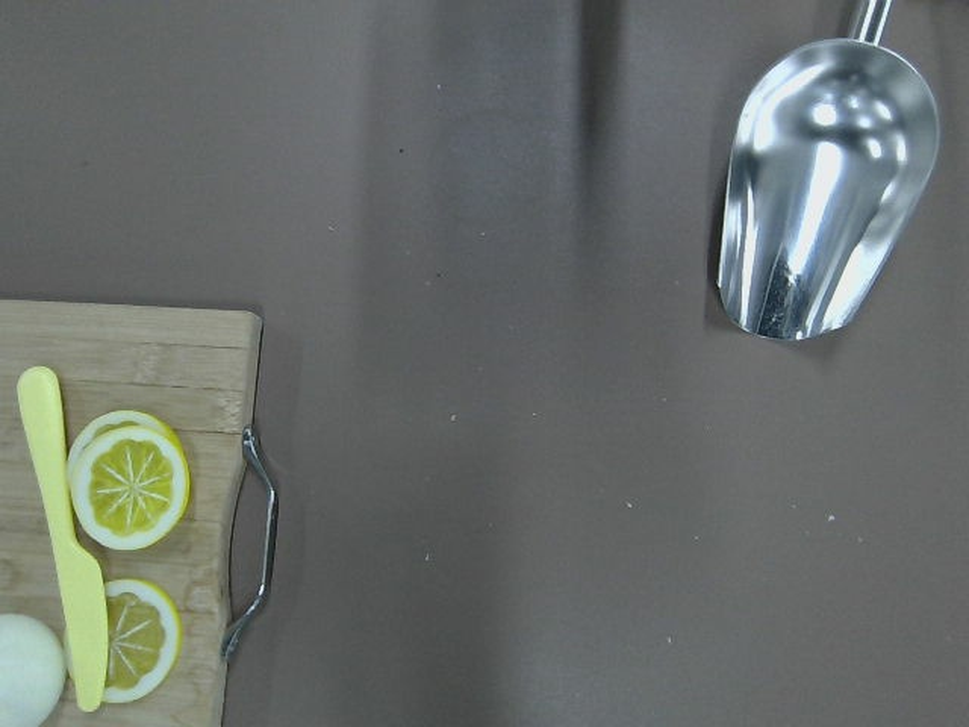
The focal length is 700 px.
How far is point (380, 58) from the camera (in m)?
0.409
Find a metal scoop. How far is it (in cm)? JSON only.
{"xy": [836, 144], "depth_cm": 36.4}
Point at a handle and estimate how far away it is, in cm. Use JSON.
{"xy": [250, 443], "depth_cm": 36.7}
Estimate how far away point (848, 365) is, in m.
0.372
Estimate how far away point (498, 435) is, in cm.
37.5
